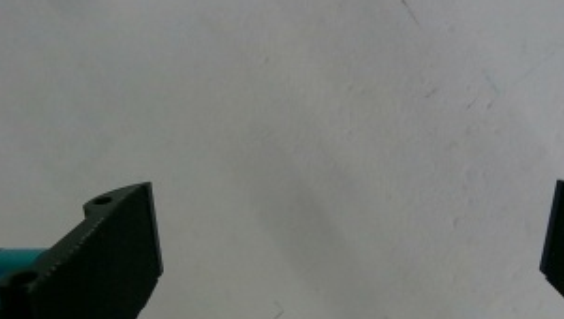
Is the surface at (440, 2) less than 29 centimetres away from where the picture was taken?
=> Yes
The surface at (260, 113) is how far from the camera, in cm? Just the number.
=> 19.1
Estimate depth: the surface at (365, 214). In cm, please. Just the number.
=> 19.4
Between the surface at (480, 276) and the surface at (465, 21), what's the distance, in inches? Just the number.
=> 4.9
